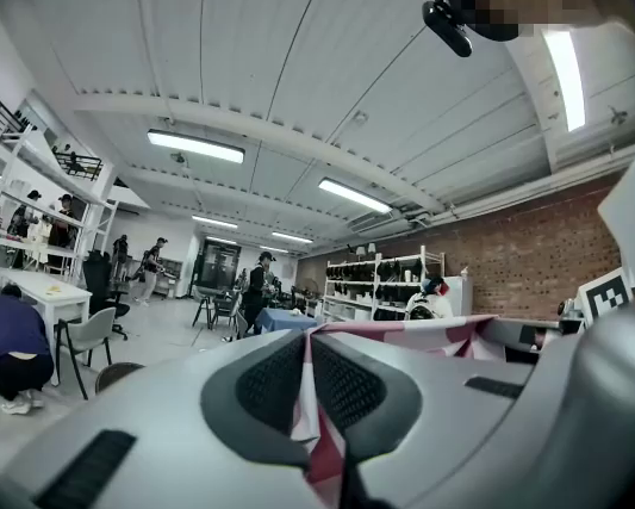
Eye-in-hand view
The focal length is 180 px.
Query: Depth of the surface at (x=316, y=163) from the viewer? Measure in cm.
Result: 230 cm or so.
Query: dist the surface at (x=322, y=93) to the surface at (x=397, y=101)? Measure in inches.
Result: I get 27 in.
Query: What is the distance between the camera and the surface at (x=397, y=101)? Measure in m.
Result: Approximately 1.23 m.
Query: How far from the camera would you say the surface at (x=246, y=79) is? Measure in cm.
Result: Maybe 108 cm.
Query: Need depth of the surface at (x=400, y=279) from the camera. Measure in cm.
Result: The depth is 306 cm.
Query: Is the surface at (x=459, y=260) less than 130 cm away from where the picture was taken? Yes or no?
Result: No
